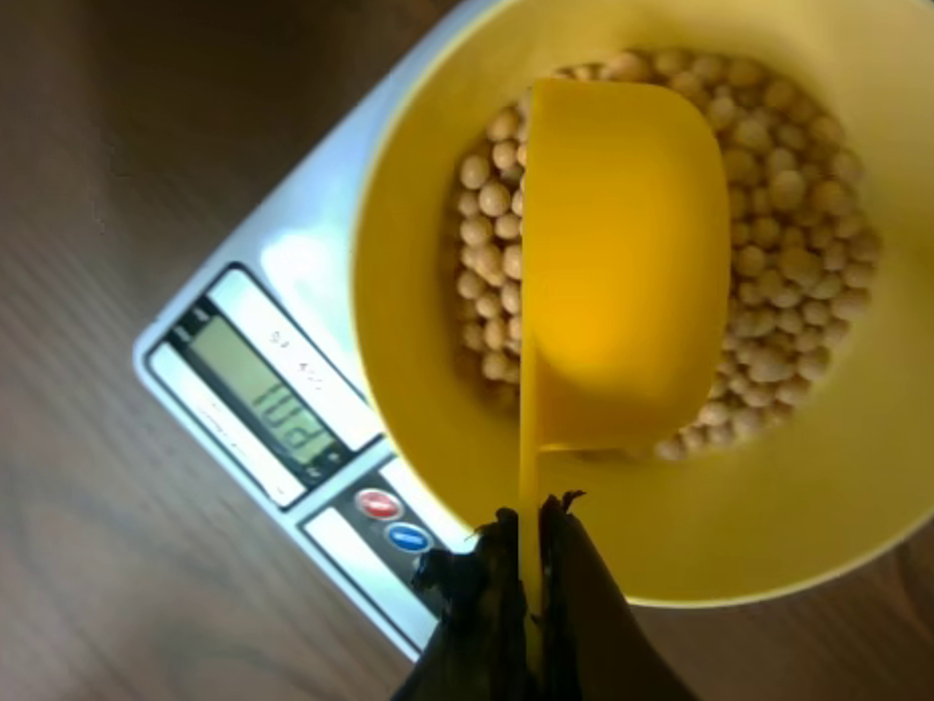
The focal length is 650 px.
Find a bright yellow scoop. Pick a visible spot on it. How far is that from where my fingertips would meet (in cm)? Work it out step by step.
Where the fingertips would meet: at (510, 575), depth ≈ 9.5 cm
Bright yellow scoop: at (623, 262), depth ≈ 9.7 cm
Ahead = object depth - fingertip depth = 9.7 - 9.5 = 0.2 cm
Right of the fingertips ≈ 1.7 cm
Down from the fingertips ≈ -4.6 cm
Straight-line distance = √(ahead² + right² + down²) = √(0.2² + 1.7² + (-4.6)²) = 4.9 cm
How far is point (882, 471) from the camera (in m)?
0.127
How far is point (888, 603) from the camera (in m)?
0.214
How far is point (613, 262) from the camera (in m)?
0.097
